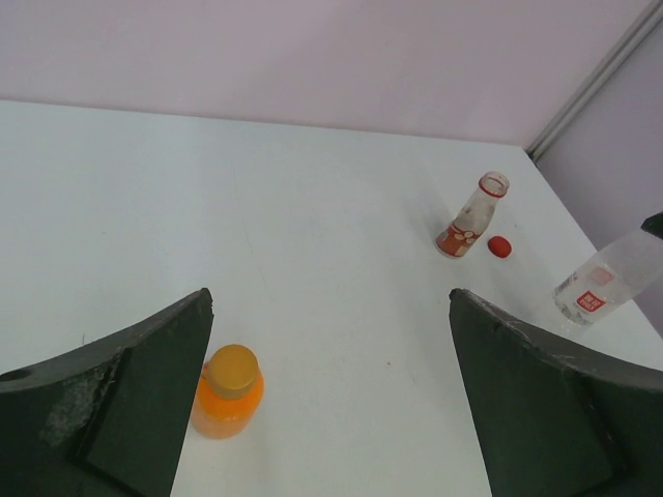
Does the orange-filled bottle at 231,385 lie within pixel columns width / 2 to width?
No

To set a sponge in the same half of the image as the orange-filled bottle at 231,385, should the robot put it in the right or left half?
Left

